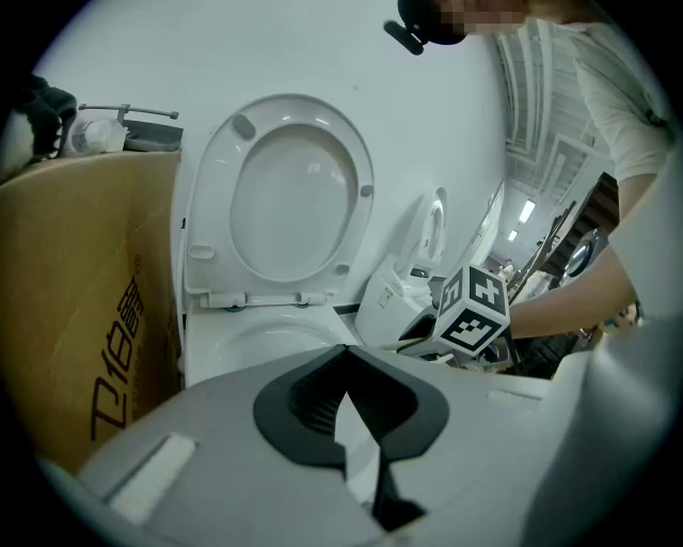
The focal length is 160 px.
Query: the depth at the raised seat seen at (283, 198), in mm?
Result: It's about 262 mm away.
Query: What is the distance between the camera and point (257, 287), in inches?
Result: Estimated at 12.2 in.
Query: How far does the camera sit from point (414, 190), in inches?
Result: It's 30.6 in away.
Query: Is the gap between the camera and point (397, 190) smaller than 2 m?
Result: Yes
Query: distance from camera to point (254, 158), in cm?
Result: Roughly 20.0 cm.
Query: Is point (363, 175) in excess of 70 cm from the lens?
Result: No
